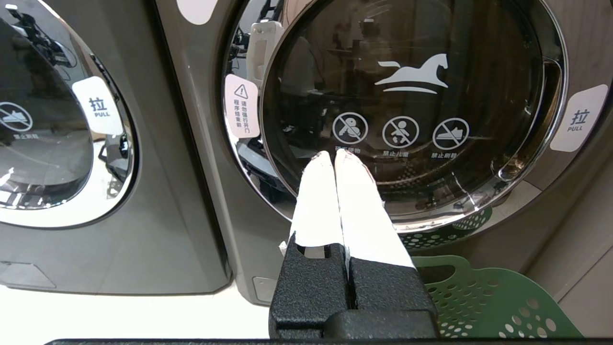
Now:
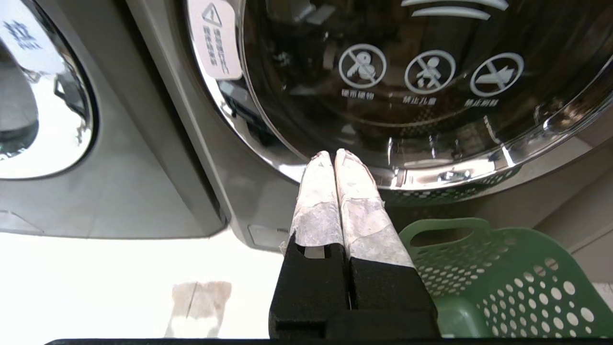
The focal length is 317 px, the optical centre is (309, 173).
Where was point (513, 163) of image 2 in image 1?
[479, 207]
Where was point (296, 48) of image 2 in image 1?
[300, 115]
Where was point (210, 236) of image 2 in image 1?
[214, 293]
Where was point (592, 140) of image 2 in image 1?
[540, 186]
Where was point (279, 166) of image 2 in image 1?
[285, 213]
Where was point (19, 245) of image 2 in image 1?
[27, 304]
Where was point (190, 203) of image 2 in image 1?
[201, 257]
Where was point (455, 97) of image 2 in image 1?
[423, 151]
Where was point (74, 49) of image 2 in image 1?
[133, 118]
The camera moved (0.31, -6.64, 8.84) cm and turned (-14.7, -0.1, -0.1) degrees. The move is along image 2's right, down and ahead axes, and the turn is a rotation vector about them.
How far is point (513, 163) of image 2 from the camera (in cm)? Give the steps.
Same point in image 1: (479, 207)
Lens distortion: small
Corrected for the turn = (479, 207) rotated by (14.7, 0.1, 0.1) degrees = (481, 125)
Disparity in y = 125 - 163 = -38 px
Pixels from centre = 125 - 173 = -48 px
Depth = (focal length * move down - pixels from centre * move ahead) / disparity = (317 * (-6.64) - (-48) * 8.84) / (-38) = (-2104.88 - (-424.32)) / (-38) = -1680.56 / (-38) = 44.2 cm
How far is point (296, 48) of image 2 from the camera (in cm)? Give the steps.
Same point in image 1: (300, 115)
Lens distortion: small
Corrected for the turn = (300, 115) rotated by (14.7, 0.1, 0.1) degrees = (300, 25)
Disparity in y = 25 - 48 = -23 px
Pixels from centre = 25 - 173 = -148 px
Depth = (focal length * move down - pixels from centre * move ahead) / disparity = (317 * (-6.64) - (-148) * 8.84) / (-23) = (-2104.88 - (-1308.32)) / (-23) = -796.56 / (-23) = 34.6 cm
